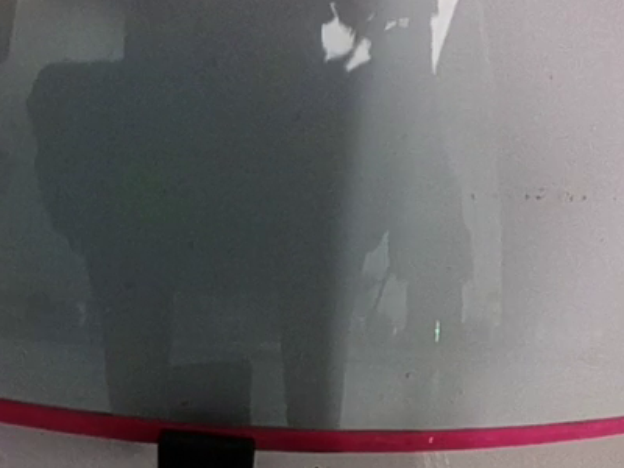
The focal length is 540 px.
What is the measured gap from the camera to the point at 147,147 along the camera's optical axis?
104 millimetres

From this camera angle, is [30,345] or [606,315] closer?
[30,345]

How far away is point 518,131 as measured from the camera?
0.397ft

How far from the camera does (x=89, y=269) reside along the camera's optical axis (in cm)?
10.3

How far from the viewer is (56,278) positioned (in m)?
0.102

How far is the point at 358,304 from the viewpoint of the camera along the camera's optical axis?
0.375 feet

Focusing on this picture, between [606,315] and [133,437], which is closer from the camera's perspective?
[133,437]

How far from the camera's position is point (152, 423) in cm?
10.3

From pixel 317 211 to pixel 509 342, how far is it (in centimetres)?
5.7

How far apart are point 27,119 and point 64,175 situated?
15 millimetres

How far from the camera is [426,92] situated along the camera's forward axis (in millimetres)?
114

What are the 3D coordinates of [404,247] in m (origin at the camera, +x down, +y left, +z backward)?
(0.003, -0.020, -0.115)

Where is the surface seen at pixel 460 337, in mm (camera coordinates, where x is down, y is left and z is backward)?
(24, -35, -120)

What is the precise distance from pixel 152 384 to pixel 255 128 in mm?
57

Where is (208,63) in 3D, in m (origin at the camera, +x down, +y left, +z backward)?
(-0.035, 0.021, -0.104)

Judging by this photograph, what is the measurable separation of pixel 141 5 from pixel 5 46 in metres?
0.030

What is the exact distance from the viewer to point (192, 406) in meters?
0.107

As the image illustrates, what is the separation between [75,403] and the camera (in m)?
0.102

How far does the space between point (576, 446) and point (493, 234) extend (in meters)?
0.062

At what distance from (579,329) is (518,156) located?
0.155 ft
